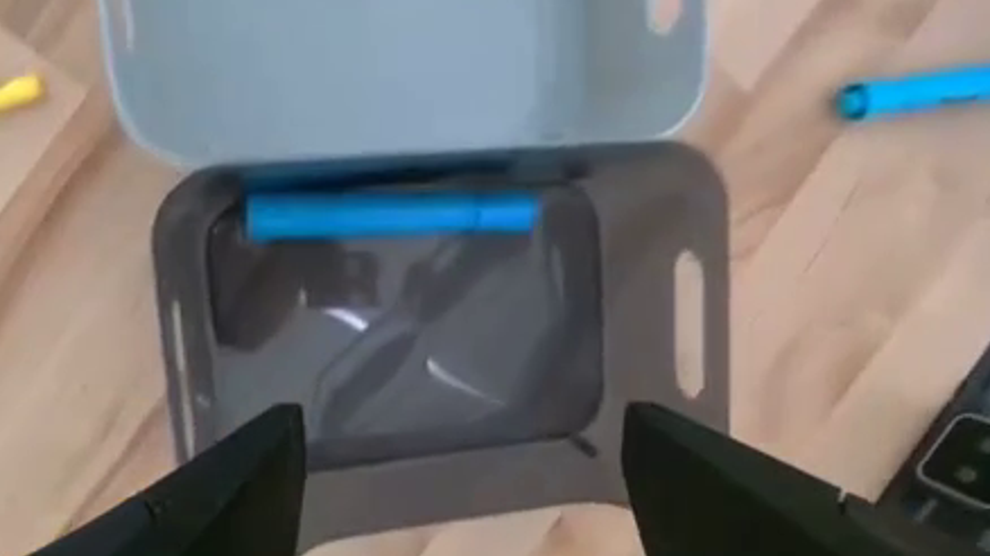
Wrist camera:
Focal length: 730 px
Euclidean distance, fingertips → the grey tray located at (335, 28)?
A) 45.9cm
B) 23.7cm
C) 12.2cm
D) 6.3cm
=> B)
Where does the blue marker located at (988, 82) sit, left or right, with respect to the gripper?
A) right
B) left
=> A)
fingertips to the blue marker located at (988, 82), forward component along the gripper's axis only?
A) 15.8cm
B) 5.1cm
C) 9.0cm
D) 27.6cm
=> D)
